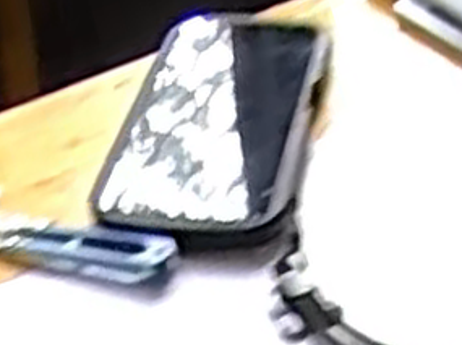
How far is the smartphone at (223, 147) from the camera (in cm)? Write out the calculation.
Edges: (234, 14), (183, 250)
True size across the view: about 11.0 cm
Size in pixels = sqrt((234 - 183)^2 + (250 - 14)^2) = 241 px
Focal length: about 1200 px
Distance = focal length * true size / size in pixels = 1200 * 11.0 / 241 = 54.8 cm
